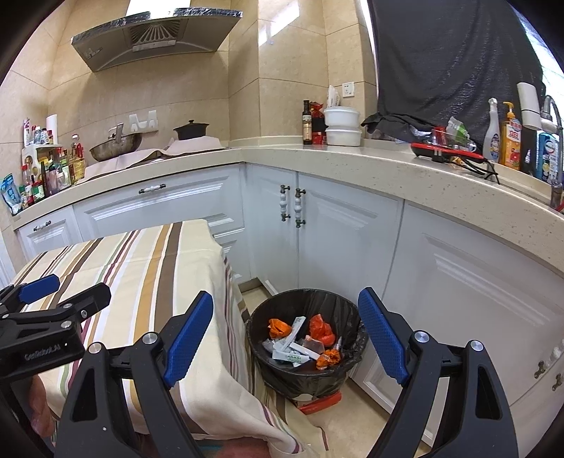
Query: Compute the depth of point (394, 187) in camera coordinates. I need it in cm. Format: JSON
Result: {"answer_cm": 32.3}
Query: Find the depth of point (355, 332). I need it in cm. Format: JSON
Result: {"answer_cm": 44.8}
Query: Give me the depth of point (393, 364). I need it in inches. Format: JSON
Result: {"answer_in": 2.7}
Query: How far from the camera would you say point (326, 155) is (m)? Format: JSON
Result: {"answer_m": 0.443}
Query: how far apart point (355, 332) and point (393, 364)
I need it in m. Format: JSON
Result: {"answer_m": 0.433}
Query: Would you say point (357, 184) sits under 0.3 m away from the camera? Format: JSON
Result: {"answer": false}
